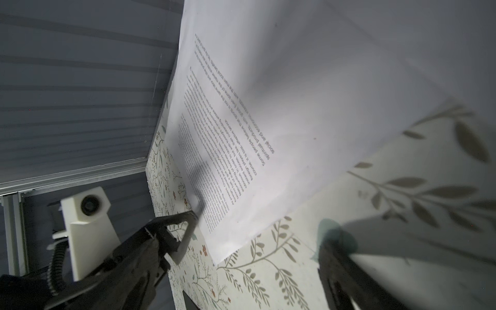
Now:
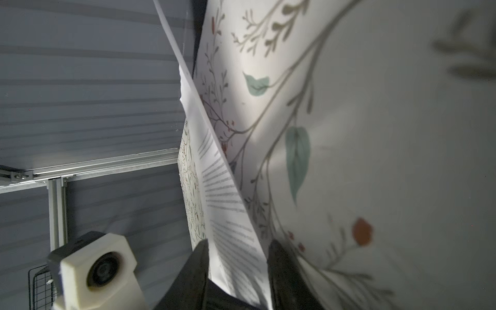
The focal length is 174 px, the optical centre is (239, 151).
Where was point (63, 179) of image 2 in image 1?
[20, 194]
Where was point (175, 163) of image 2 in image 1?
[143, 171]
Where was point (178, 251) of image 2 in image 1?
hidden
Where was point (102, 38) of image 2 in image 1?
[93, 79]
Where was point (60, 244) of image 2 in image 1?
[20, 261]
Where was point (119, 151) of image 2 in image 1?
[85, 163]
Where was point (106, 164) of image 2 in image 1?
[69, 177]
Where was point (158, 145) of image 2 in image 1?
[125, 155]
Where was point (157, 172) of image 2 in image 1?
[124, 181]
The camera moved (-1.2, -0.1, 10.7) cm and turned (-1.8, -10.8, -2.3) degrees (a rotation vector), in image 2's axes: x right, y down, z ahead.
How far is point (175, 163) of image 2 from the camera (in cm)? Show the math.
In image 1: (143, 171)
Lens distortion: small
Corrected for the turn = (143, 171) rotated by (1.8, 10.8, 2.3) degrees = (182, 161)
Shift in x = 182 − 175 = 7 px, too small to triangulate
Depth ≈ 70.3 cm
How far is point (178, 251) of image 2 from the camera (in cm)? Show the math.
In image 1: hidden, so can't triangulate
Depth ≈ 63.5 cm
